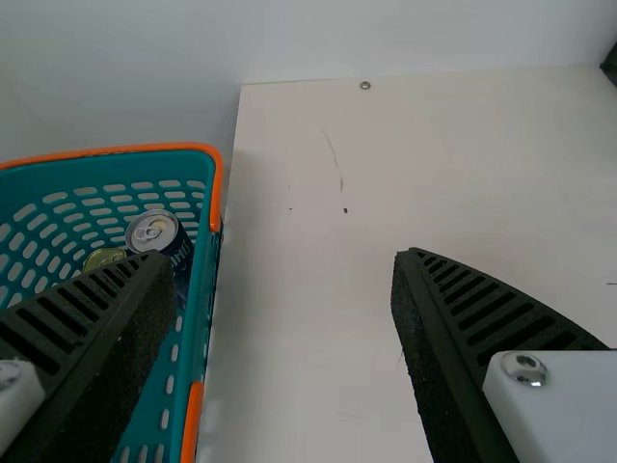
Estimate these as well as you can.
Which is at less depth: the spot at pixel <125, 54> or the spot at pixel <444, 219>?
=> The spot at pixel <444, 219>
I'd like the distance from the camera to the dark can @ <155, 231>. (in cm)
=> 38.3 centimeters
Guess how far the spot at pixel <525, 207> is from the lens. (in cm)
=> 38.7 centimeters
